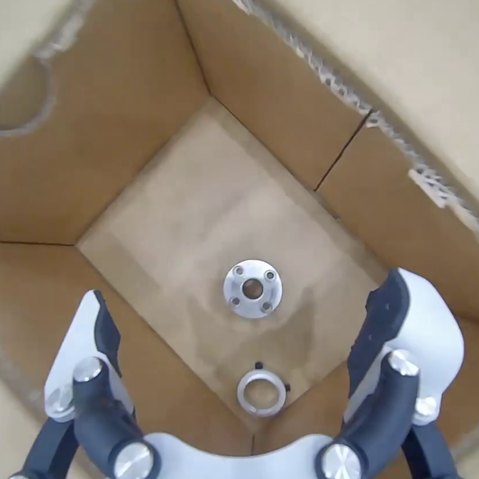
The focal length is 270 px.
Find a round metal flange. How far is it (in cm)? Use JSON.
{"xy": [251, 286], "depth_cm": 27.0}
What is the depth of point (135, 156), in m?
0.25
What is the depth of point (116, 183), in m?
0.27
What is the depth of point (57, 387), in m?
0.08
